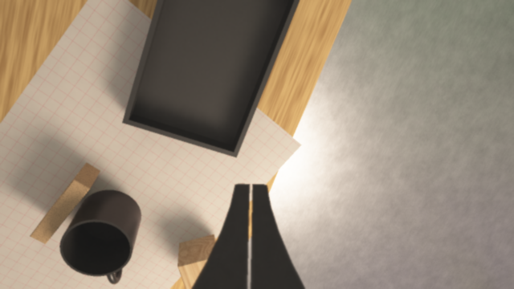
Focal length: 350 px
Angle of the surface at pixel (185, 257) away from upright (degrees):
0
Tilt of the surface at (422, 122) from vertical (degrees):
90
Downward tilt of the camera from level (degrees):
67
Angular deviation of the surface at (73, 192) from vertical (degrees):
90
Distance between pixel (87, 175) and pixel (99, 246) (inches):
4.6
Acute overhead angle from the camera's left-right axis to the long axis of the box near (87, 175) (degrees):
49
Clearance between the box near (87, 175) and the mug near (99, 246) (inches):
0.3
